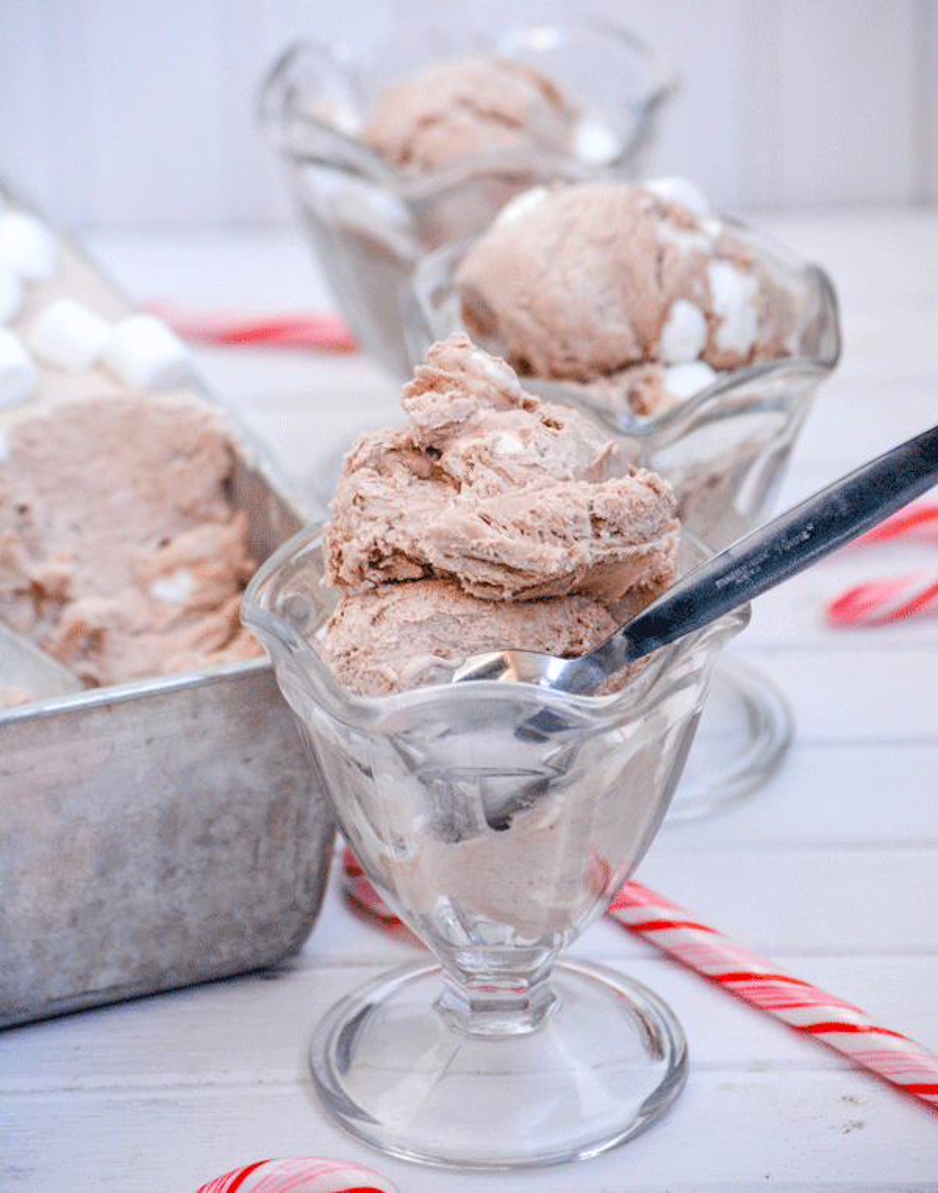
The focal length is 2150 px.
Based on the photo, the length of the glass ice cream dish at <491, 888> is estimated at 113 millimeters.
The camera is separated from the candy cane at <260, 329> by 758 millimeters.
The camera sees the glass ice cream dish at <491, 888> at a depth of 354 millimeters.
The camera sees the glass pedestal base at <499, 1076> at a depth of 375 millimeters.
